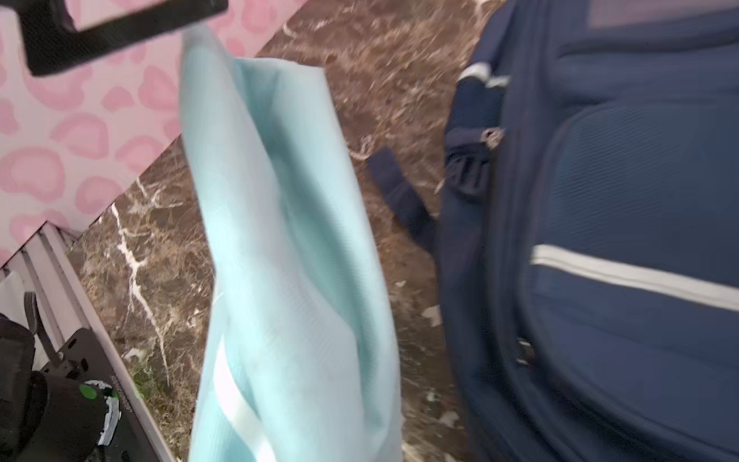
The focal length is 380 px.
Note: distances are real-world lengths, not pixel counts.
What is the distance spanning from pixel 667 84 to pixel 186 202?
432 millimetres

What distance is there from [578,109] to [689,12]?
0.086 meters

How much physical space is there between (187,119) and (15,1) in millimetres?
37

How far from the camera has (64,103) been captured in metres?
0.473

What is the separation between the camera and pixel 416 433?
9.50 inches

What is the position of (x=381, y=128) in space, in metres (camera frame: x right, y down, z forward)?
(0.011, -0.096, 0.392)

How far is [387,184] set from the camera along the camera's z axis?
349 millimetres

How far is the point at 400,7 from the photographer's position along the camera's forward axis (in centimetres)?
49.2

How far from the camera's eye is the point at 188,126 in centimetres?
9.8

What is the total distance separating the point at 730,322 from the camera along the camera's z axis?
14.9 cm

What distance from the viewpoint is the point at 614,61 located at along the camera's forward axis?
24.1cm

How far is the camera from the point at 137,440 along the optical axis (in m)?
0.288

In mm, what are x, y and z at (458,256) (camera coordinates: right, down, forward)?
(54, 15, 236)

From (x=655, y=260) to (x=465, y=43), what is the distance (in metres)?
0.317

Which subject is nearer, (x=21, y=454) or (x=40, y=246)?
(x=21, y=454)

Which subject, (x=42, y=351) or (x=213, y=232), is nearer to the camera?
(x=213, y=232)

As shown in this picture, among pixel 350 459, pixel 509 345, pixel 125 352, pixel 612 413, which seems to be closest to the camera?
pixel 350 459

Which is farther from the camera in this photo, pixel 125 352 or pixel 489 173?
pixel 125 352

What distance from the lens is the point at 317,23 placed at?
1.770ft

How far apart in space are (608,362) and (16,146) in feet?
2.083

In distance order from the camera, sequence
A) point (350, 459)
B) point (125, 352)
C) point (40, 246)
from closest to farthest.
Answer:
point (350, 459)
point (125, 352)
point (40, 246)

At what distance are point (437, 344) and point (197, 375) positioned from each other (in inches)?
7.99

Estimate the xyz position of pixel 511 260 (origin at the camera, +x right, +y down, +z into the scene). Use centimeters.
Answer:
(7.2, 1.5, 20.0)
